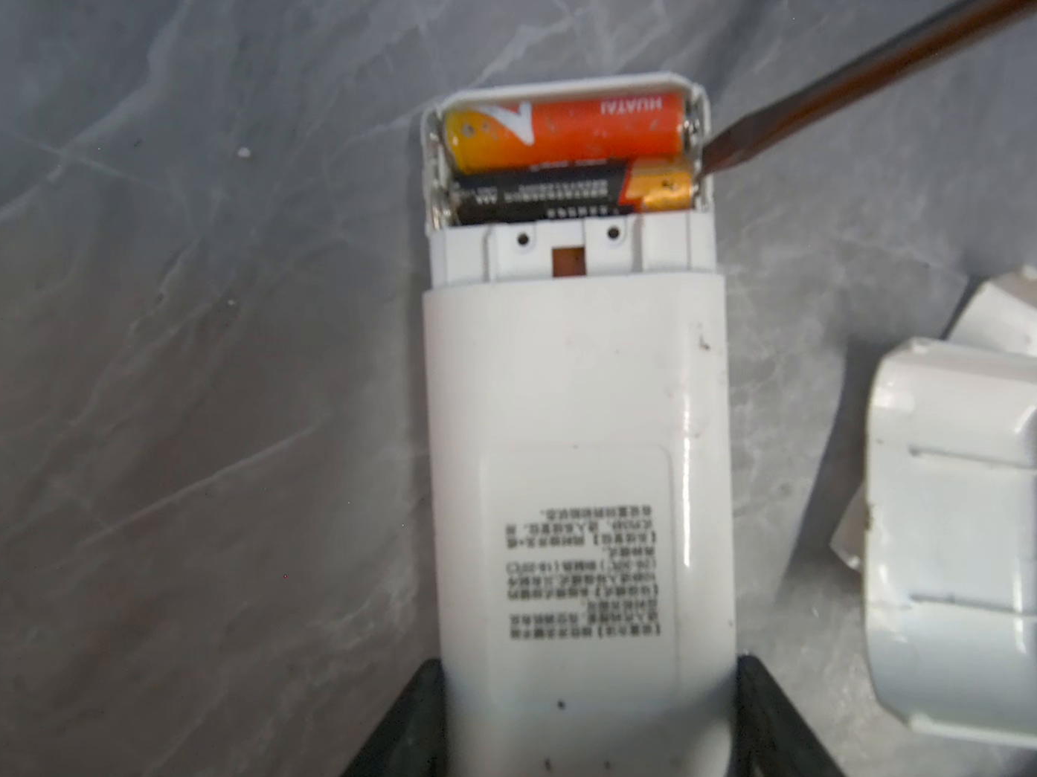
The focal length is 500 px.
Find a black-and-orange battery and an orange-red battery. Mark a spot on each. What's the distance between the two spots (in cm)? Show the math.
Black-and-orange battery: at (622, 185), depth ≈ 8.7 cm
Orange-red battery: at (617, 126), depth ≈ 8.7 cm
Difference in the image plane ≈ 1.0 cm
Depth difference = 8.7 - 8.7 = 0.0 cm
Total distance = √(difference in the image plane² + depth difference²) = √(1.0² + 0.0²) = 1.0 cm
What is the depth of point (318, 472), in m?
0.11
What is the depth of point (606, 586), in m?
0.09
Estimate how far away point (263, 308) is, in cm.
10.7
